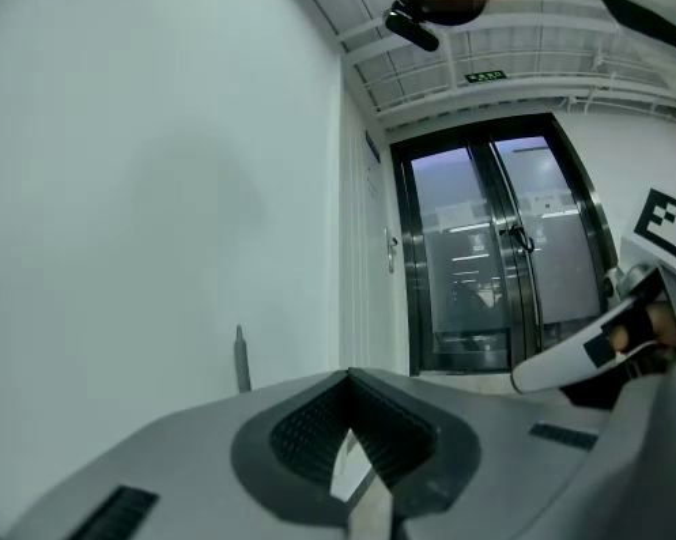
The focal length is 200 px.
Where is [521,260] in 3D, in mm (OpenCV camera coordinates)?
(1669, -84, 1470)

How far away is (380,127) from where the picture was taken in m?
1.855

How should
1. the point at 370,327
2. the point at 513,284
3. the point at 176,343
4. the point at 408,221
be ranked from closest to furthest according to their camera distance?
the point at 176,343 → the point at 370,327 → the point at 513,284 → the point at 408,221

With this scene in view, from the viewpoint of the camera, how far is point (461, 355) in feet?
5.252

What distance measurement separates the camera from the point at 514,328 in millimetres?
1411

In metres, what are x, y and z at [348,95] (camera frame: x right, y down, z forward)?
(0.062, -1.201, 1.154)

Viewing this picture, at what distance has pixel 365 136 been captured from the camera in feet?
4.494

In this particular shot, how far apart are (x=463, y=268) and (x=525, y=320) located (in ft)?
2.458

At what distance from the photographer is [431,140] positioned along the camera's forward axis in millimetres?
2042

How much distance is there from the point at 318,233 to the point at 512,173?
2317mm

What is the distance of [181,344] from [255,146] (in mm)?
412

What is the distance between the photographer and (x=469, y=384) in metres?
1.398

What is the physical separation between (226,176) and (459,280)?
1.968 m

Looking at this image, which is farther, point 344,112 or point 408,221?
point 408,221

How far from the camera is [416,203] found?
2.062m

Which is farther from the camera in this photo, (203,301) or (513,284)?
(513,284)

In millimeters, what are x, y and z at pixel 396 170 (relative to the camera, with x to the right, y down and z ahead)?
(656, -1131, 2128)

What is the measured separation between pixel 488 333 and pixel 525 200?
1.374 meters

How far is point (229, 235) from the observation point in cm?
33.9

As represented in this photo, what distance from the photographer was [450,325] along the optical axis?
170.7 centimetres

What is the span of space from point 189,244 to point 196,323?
0.118 m

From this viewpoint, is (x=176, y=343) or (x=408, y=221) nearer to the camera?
(x=176, y=343)

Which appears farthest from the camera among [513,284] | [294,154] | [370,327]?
[513,284]
